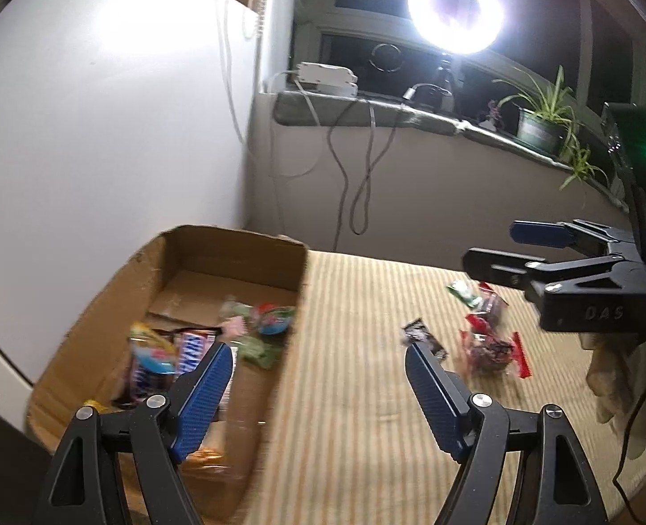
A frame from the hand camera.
dist the spot at (254, 471) to the spot at (476, 168)?
Options: 701 mm | 1470 mm
701 mm
Say which is more distant from the camera: the spot at (481, 233) or the spot at (214, 182).
Options: the spot at (481, 233) | the spot at (214, 182)
the spot at (481, 233)
depth of the spot at (476, 168)
Options: 932 mm | 342 mm | 564 mm
564 mm
